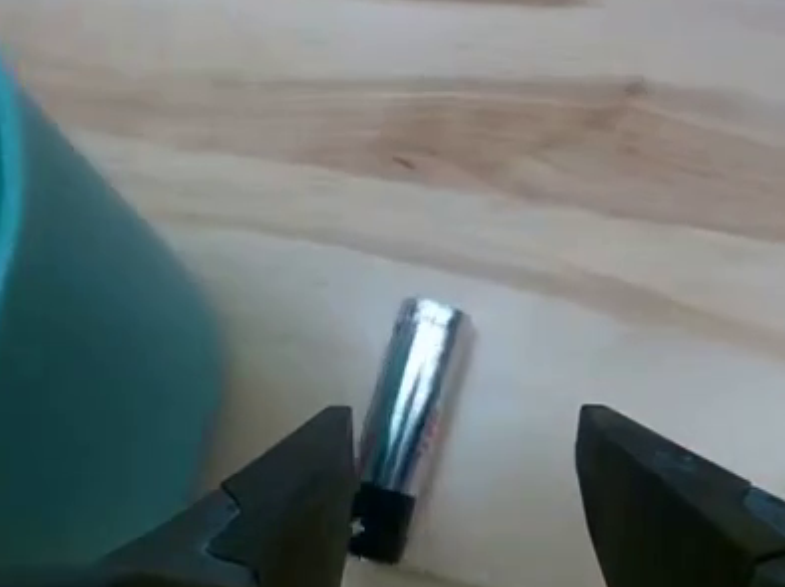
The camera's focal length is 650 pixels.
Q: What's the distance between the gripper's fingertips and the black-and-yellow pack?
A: I can't tell, because I don't see any black-and-yellow pack.
Q: Measured only along the gripper's pointing direction, how far away from the fingertips is the silvery battery?
A: Roughly 1.7 cm.
